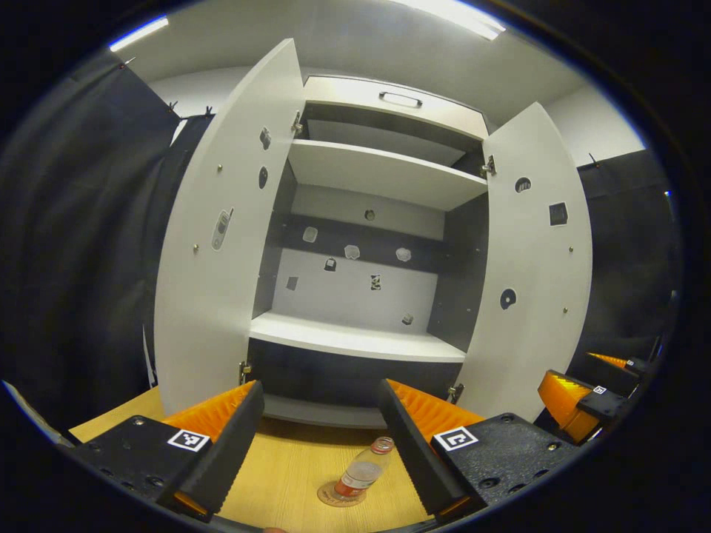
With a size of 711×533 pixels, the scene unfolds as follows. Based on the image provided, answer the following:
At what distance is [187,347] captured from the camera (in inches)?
7.60

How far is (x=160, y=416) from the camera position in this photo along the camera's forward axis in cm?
31.6

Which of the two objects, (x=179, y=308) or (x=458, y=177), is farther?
(x=458, y=177)

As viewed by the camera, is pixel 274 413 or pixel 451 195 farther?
pixel 451 195

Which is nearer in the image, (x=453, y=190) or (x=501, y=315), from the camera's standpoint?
(x=501, y=315)

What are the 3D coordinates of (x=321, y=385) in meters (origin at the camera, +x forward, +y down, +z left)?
(0.567, 0.368, 0.084)

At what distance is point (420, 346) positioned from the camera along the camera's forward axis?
0.529m

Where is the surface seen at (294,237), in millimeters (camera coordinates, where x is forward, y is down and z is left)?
(710, -104, 188)

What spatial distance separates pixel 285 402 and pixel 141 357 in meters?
0.848

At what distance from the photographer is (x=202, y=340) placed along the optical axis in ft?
0.747

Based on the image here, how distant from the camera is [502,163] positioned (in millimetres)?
424

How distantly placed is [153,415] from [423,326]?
0.864 meters

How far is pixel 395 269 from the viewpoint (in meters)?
0.747

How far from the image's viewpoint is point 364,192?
0.742m

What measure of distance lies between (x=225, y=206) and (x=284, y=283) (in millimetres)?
482

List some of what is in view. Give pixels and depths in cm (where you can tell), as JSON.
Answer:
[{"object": "light wooden desk", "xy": [286, 474]}, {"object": "round coaster", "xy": [340, 497]}, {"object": "tall white cabinet", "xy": [369, 178], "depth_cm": 62.0}]

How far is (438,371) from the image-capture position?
53.6 centimetres

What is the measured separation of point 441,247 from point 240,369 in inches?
27.92
